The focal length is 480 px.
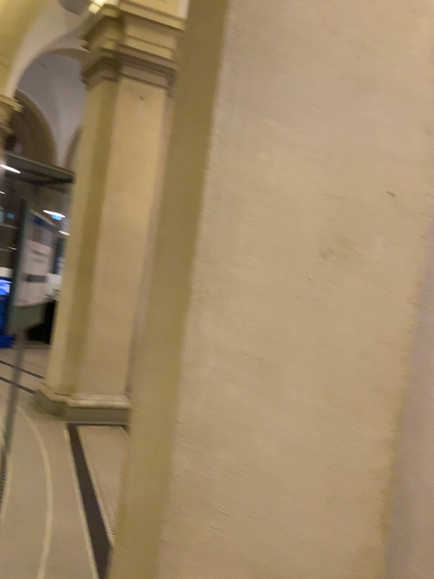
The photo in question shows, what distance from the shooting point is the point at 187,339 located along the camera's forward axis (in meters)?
1.20

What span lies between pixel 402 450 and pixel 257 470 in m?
0.42

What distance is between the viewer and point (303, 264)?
1.17m

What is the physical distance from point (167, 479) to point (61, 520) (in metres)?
2.38

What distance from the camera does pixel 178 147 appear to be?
4.69 feet

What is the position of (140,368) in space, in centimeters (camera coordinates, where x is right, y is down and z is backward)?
(-23, 24, -145)

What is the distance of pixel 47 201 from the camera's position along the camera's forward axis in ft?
4.97

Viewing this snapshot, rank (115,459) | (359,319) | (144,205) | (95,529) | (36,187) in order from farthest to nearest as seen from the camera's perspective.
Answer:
(115,459)
(95,529)
(144,205)
(36,187)
(359,319)

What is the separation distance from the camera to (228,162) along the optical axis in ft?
3.93

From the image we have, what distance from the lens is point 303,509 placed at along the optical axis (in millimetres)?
1147

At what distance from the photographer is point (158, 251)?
1.44 meters

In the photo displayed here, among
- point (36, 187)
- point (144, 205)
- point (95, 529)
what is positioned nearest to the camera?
point (36, 187)

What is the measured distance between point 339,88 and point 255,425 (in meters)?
0.84

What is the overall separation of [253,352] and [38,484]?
3.11 meters

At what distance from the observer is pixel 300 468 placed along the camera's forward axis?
1.15m

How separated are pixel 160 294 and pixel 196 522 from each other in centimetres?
62

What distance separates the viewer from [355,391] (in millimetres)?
1137

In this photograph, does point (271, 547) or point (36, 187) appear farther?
point (36, 187)

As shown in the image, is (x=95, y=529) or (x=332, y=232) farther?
(x=95, y=529)

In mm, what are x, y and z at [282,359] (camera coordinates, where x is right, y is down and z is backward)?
(156, 173, -1164)

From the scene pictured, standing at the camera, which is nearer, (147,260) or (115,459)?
(147,260)

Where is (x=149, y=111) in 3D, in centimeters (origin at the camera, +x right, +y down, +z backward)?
(-21, -55, -150)

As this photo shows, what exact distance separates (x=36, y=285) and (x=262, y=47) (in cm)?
102
